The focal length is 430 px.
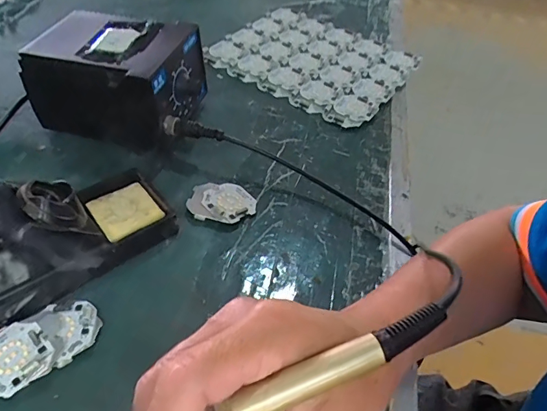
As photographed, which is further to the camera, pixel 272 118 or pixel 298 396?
pixel 272 118

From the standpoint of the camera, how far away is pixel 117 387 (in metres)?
0.295

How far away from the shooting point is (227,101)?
1.693 feet

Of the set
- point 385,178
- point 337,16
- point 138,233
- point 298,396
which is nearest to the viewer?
point 298,396

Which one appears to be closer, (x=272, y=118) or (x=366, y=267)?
(x=366, y=267)

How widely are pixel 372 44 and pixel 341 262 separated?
14.82 inches

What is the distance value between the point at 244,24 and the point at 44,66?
11.98 inches

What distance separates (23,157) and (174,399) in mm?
378

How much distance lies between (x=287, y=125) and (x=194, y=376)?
1.276 ft

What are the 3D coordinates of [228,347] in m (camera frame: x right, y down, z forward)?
(-0.016, 0.049, 0.150)

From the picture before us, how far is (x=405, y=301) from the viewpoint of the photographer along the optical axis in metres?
0.233

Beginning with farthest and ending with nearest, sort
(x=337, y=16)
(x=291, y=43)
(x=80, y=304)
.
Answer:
(x=337, y=16), (x=291, y=43), (x=80, y=304)

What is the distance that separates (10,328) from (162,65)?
0.814 ft

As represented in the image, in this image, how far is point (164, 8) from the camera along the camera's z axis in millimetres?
664

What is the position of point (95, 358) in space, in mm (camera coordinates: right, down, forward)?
(-124, 107, 303)

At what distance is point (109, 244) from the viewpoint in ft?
1.148

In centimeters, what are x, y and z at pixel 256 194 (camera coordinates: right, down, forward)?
(-1.6, -1.0, 42.3)

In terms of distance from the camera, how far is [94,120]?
430 mm

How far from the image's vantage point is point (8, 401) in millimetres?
279

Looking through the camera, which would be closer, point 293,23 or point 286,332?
point 286,332

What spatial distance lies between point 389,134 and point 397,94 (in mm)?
69

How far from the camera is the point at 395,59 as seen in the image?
593 millimetres

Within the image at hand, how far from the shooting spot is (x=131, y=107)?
0.406 metres
